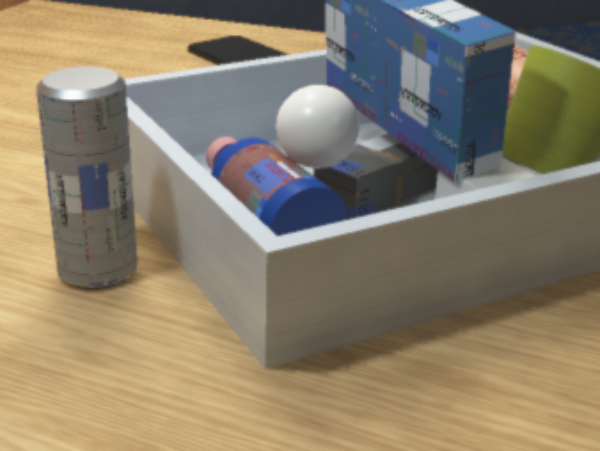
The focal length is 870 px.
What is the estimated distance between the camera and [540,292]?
0.567 metres

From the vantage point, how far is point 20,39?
3.437 ft

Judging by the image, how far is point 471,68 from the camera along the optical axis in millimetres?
547

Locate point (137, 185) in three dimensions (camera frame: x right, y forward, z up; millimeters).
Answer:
(-120, 632, 29)

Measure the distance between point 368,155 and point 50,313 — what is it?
0.266 metres

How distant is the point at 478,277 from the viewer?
0.538 m

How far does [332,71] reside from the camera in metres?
0.702

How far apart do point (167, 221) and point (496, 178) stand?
8.78 inches

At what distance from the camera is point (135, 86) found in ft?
2.241

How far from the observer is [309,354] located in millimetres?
496

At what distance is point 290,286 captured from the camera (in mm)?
467

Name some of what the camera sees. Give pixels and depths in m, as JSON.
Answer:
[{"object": "bottle", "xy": [274, 185], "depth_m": 0.562}, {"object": "can", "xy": [89, 174], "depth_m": 0.509}, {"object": "box", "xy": [419, 66], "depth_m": 0.588}, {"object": "cup", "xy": [565, 112], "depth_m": 0.592}]

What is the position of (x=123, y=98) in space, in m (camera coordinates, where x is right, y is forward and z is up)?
(-0.105, 0.508, 0.075)
